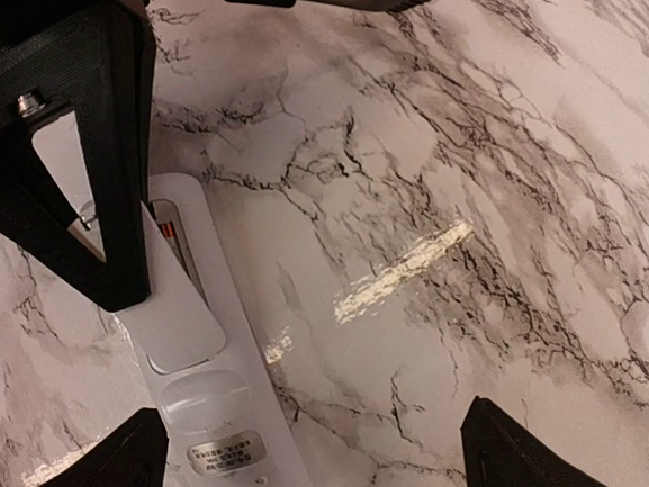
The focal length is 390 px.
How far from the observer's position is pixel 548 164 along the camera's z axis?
166 mm

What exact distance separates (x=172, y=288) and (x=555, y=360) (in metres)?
0.16

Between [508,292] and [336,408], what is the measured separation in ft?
0.28

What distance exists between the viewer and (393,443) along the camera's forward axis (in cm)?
13.9

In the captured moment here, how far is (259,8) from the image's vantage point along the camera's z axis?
180mm

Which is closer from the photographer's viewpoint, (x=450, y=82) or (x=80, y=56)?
(x=80, y=56)

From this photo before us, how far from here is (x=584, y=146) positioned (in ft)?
0.56

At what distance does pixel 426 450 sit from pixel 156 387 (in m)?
0.11

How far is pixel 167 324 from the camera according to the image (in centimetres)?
11.3

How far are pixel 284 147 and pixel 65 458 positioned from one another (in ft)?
0.57

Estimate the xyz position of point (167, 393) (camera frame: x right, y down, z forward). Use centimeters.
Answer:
(-5.4, 5.2, 12.1)

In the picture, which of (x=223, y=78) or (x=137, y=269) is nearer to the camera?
(x=137, y=269)

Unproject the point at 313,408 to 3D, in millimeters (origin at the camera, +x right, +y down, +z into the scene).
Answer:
(-4, 64, 141)

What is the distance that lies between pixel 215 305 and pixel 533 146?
0.16 metres

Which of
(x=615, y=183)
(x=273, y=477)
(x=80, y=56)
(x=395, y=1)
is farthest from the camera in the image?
(x=615, y=183)

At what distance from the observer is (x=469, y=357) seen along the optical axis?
0.15 metres

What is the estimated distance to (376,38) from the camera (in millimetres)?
177

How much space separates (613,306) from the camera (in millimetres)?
152

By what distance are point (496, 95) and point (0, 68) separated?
0.20 metres

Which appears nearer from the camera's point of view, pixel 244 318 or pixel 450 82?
pixel 244 318

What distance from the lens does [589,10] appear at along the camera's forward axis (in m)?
0.19

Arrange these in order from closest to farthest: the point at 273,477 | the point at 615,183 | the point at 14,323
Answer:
1. the point at 273,477
2. the point at 14,323
3. the point at 615,183

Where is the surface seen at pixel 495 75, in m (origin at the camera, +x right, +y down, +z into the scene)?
(0.090, -0.086, 0.175)
